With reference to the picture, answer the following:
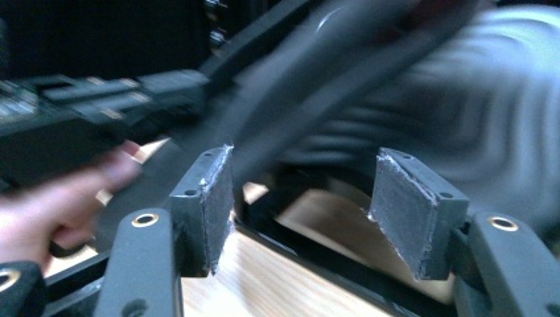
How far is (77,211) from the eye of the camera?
16.8 cm

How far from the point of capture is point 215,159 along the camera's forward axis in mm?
95

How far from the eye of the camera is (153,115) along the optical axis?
17.4 cm

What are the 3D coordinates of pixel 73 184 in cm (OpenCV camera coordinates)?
(-11.7, 1.5, 16.2)

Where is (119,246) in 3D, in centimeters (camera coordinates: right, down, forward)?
(-3.4, 1.9, 6.0)

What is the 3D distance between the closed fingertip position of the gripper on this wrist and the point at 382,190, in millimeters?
30

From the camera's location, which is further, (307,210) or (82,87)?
(307,210)

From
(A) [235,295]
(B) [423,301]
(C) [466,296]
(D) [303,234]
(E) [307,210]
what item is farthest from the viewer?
(E) [307,210]

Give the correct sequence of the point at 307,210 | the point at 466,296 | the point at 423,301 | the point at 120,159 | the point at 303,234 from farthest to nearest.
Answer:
the point at 307,210
the point at 303,234
the point at 423,301
the point at 120,159
the point at 466,296

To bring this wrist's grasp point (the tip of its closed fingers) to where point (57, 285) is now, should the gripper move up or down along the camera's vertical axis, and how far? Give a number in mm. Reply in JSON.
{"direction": "down", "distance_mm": 23}

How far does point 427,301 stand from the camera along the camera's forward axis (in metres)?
0.23

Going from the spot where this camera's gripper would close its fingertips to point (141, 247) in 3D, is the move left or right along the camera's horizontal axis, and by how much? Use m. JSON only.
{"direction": "left", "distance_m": 0.038}

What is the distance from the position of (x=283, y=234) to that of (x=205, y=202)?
249 mm

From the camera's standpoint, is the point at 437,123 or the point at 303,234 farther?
the point at 303,234

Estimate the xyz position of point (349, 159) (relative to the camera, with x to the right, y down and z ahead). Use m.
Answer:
(0.058, 0.001, 0.237)

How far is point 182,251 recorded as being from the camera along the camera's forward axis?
0.07m

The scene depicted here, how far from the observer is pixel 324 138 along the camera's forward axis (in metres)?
0.24

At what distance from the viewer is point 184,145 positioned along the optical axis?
0.18 m

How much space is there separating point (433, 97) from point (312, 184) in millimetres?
134

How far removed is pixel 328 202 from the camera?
374mm

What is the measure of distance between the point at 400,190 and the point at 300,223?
0.26 meters

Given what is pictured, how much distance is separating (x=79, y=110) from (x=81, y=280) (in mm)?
115

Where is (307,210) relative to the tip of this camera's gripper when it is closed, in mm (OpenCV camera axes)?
(26, 59, 249)

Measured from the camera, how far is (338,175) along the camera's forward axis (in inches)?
9.21

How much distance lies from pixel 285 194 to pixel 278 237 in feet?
0.25

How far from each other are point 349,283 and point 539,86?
22.5 cm

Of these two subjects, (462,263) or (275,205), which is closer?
(462,263)
